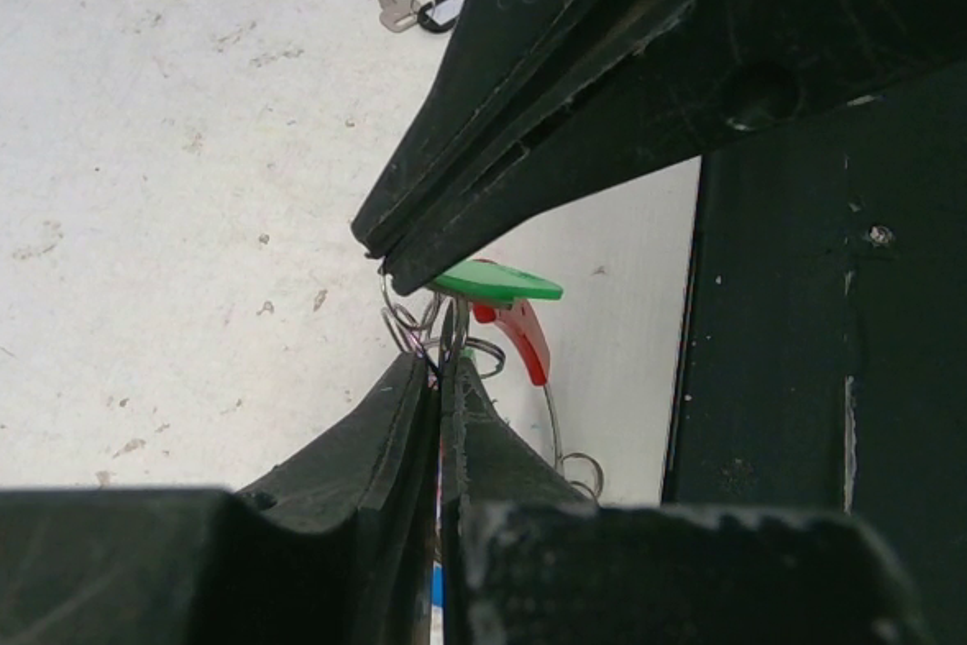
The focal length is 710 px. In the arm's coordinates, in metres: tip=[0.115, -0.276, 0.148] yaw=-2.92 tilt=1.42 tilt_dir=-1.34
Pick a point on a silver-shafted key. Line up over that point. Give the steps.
Silver-shafted key: at (396, 9)
Spot straight below the gripper: (438, 368)
Error right in the picture ≈ -0.043 m
Error up in the picture ≈ 0.281 m
Picture right, in the arm's axes = (cos(yaw), sin(yaw)) = (cos(-2.92), sin(-2.92)) = (-0.976, -0.220)
Picture up, in the arm's axes = (-sin(yaw), cos(yaw)) = (0.220, -0.976)
Move = error right · picture right + error up · picture up = -0.043 · (-0.976, -0.220) + 0.281 · (0.220, -0.976) = (0.104, -0.265) m
Goal = tip + move = (0.115, -0.276) + (0.104, -0.265) = (0.219, -0.541) m
Distance to move = √(0.104² + (-0.265)²) = 0.285 m
Lined up before the move (within 0.02 m)? 0.285 ≥ 0.02, so no
